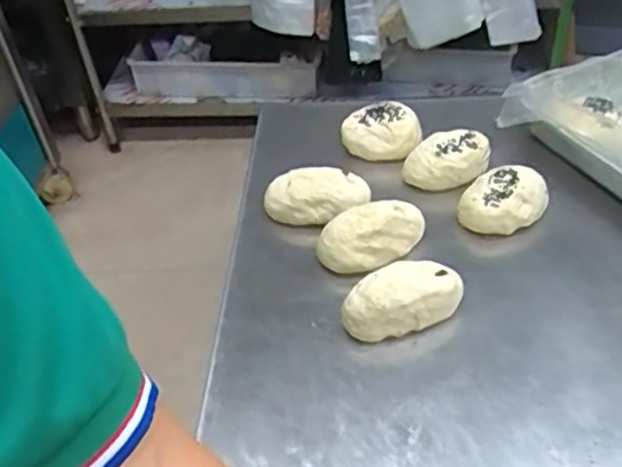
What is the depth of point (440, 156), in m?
0.703
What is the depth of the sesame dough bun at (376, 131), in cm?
76.8
